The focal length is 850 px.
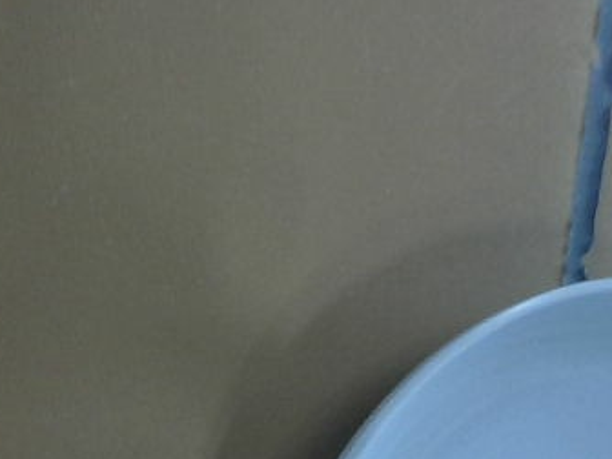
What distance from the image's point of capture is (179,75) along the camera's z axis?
0.200m

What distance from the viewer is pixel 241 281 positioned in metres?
0.206

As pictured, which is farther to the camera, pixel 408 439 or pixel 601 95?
pixel 601 95

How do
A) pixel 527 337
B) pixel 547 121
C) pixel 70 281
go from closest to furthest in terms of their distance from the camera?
pixel 70 281, pixel 527 337, pixel 547 121

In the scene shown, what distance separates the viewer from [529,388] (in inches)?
8.93

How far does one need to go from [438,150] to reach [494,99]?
0.075 feet

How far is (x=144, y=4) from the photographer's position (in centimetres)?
19.7

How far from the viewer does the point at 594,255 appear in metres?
0.245

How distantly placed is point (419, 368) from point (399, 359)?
0.025 m

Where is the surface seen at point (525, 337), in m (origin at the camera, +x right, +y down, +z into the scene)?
(0.056, 0.028, 0.212)

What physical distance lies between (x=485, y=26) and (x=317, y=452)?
12.2cm

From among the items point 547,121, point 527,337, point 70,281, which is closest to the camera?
point 70,281

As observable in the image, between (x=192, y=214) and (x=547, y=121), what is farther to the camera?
(x=547, y=121)

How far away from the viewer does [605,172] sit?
24.6 cm

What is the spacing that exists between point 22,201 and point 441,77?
0.110 m

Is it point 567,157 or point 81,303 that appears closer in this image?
point 81,303

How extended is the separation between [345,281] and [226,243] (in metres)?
0.033

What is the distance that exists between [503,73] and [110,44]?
0.106 meters

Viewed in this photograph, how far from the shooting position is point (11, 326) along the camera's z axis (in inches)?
7.38

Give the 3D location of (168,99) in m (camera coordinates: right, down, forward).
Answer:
(-0.032, -0.030, 0.199)

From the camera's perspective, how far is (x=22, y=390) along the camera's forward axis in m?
0.188

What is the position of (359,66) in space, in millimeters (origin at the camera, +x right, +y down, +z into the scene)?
(14, -42, 217)

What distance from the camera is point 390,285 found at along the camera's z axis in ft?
0.724
